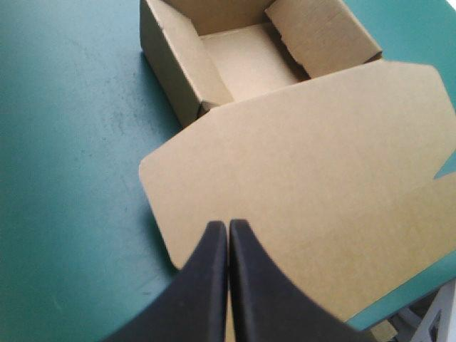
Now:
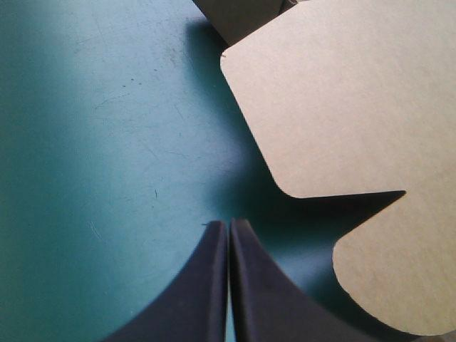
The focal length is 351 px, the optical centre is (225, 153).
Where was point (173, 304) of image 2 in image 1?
on the gripper
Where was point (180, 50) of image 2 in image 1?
[126, 115]
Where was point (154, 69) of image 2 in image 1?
[103, 138]
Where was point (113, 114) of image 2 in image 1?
[67, 191]
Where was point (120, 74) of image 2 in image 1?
[72, 145]
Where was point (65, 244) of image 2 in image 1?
[35, 319]
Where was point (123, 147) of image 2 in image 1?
[77, 225]
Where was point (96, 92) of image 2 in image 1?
[51, 167]
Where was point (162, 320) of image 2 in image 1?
on the gripper
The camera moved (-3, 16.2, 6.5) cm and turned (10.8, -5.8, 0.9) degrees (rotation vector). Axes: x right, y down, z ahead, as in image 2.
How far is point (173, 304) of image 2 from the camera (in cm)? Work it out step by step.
Match in image 1: it moves with the camera, so can't triangulate
Depth by eye ≈ 7.1 cm
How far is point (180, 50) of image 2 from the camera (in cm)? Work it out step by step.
Match in image 1: (126, 115)
Lens distortion: small
With the camera's turn undone = (126, 115) rotated by (-10.8, 5.8, -0.9) degrees = (164, 183)
Parallax in y = 183 − 50 = 133 px
Pixels from centre = 183 − 153 = 30 px
Depth = (focal length × move down − pixels from centre × move ahead) ÷ parallax = (351 × 16.2 − 30 × 6.5) ÷ 133 = (5686.2 − 195) ÷ 133 = 5491.2 ÷ 133 = 41.3 cm
